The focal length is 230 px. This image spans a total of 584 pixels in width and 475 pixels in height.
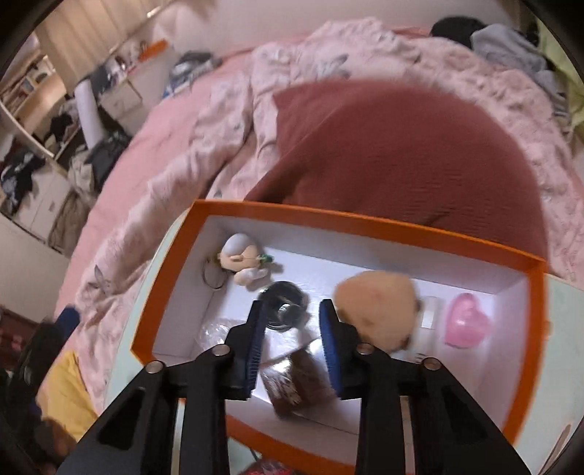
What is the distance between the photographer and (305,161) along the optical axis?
0.17m

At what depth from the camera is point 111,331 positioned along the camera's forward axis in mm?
257

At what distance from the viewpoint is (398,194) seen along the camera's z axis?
145 millimetres

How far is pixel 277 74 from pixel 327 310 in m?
0.60

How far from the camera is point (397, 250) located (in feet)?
0.46

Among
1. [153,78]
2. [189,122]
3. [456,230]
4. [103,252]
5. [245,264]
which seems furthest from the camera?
[153,78]

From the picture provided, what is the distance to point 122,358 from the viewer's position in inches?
8.06

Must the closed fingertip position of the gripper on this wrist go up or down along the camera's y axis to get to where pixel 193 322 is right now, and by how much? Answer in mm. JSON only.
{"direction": "down", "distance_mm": 37}

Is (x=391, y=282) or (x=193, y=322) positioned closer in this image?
(x=391, y=282)

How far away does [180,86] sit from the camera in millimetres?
857

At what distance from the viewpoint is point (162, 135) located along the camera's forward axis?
0.59 m

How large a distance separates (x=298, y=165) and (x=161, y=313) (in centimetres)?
17.2

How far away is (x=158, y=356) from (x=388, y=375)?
0.19 m

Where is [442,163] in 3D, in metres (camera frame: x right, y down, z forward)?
(0.112, -0.062, 0.131)

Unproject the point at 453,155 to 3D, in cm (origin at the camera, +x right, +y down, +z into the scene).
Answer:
(12.3, -7.0, 12.8)

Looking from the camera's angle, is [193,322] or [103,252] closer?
[193,322]

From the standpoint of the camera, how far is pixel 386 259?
6.10 inches

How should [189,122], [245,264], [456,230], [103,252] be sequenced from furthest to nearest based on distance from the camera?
[189,122] → [103,252] → [245,264] → [456,230]

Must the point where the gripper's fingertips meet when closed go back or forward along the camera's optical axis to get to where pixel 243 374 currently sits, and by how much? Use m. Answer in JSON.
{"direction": "back", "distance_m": 0.062}

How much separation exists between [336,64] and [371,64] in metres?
0.05

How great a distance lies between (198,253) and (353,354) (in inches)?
6.41

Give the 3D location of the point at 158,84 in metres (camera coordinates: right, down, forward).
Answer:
(-0.749, -0.896, 0.823)

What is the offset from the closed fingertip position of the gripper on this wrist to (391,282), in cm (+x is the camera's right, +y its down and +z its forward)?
(6.4, -1.2, 0.8)

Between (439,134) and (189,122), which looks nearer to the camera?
(439,134)

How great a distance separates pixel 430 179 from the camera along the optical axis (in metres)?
0.14

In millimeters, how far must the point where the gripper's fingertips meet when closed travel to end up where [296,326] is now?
51

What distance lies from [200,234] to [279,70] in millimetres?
531
